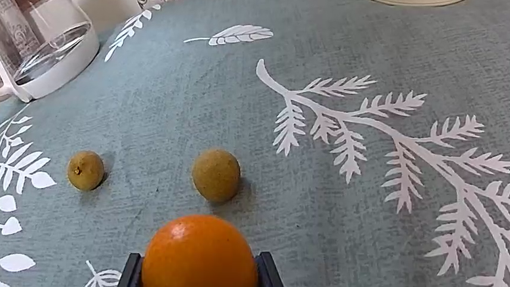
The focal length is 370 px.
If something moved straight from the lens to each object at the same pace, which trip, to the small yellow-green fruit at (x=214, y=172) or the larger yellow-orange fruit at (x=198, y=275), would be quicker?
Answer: The larger yellow-orange fruit
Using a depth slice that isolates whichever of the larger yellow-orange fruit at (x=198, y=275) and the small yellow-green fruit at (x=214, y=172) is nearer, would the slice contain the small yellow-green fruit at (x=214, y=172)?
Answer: No
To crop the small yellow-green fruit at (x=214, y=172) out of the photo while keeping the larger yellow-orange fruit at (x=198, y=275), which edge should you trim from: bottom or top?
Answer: Top
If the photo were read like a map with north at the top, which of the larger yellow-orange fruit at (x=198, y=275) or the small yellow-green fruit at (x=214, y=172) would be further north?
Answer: The small yellow-green fruit
